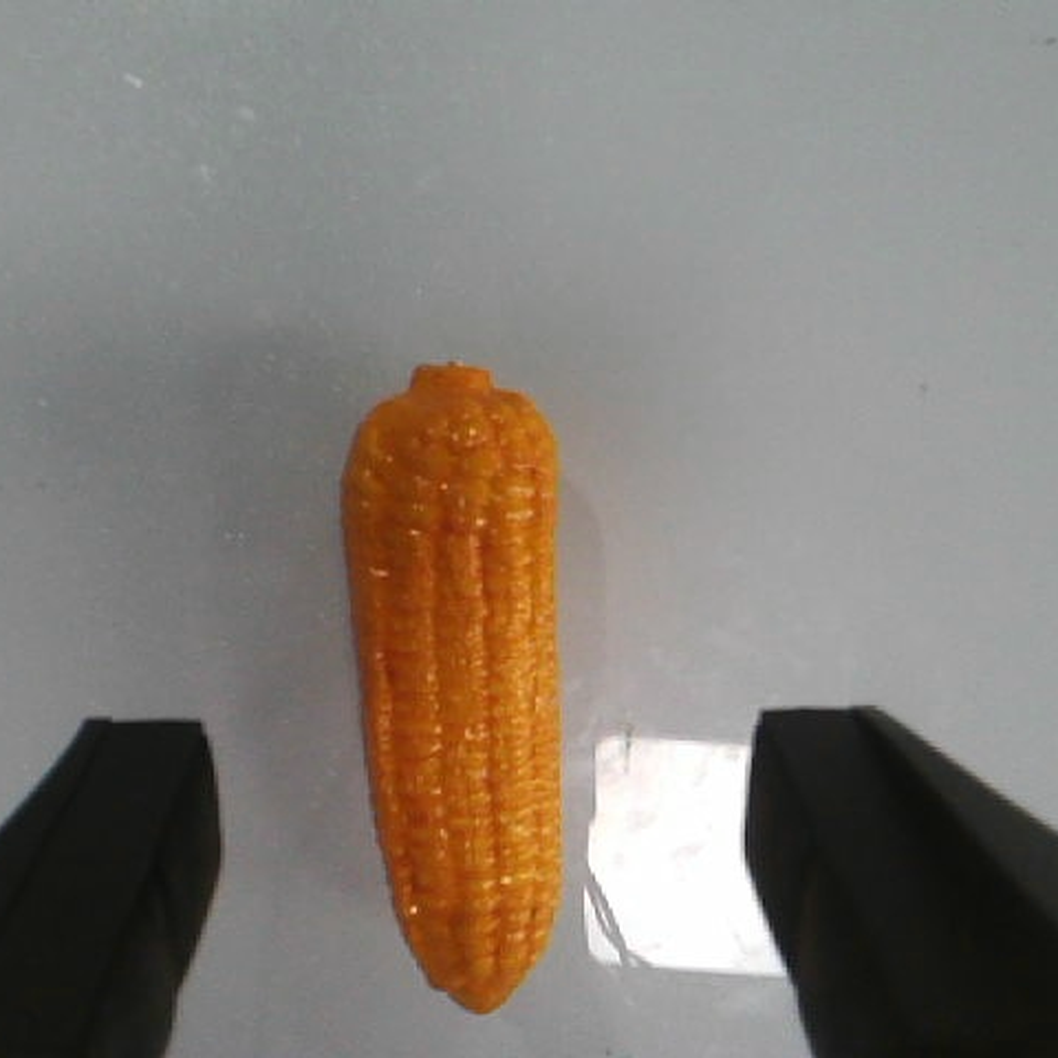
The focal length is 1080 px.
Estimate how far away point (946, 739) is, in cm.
25.3
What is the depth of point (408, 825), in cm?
21.8
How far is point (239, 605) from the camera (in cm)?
26.0
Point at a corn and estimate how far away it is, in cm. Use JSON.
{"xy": [452, 463], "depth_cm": 21.2}
